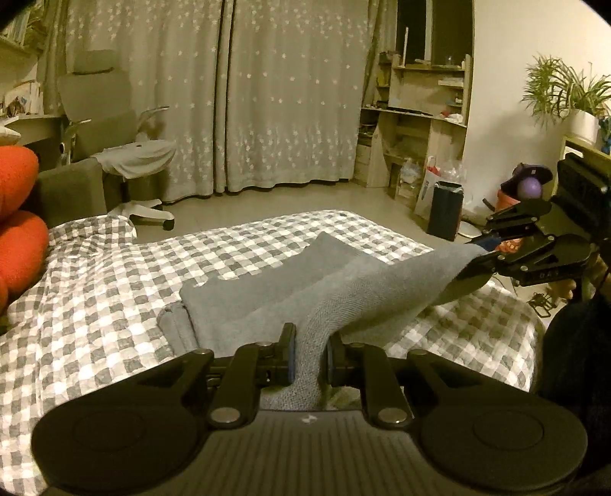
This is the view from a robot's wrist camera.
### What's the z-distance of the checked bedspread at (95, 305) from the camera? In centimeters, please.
about 27.5 centimeters

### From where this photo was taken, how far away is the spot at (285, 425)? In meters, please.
about 0.057 meters

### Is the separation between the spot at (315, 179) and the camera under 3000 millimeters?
yep

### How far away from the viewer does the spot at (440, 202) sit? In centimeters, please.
about 149.4 centimeters

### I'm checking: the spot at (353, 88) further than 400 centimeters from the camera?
nope

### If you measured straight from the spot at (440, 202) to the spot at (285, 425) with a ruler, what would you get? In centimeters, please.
about 168.0 centimeters

